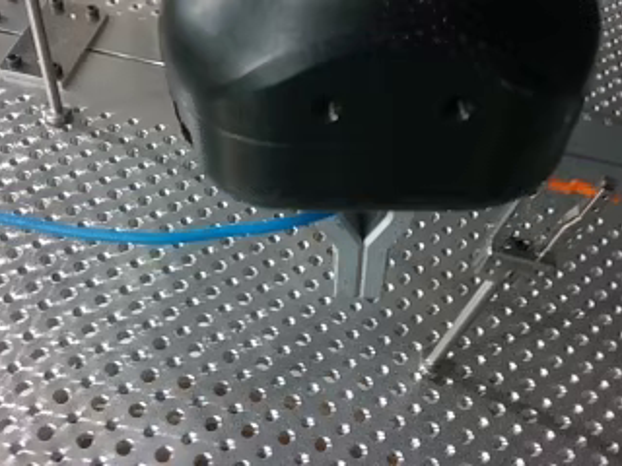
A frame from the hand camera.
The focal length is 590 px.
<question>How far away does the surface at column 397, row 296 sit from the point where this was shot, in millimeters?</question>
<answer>about 383 mm</answer>
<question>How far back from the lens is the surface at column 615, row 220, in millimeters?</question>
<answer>about 458 mm</answer>
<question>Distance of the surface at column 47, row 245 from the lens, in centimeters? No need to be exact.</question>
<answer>about 37 cm</answer>
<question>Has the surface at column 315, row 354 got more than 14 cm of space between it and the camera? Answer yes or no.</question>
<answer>yes</answer>
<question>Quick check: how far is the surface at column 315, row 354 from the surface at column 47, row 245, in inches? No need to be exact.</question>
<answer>about 7 in</answer>
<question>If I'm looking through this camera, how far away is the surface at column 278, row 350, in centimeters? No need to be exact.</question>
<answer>about 35 cm</answer>
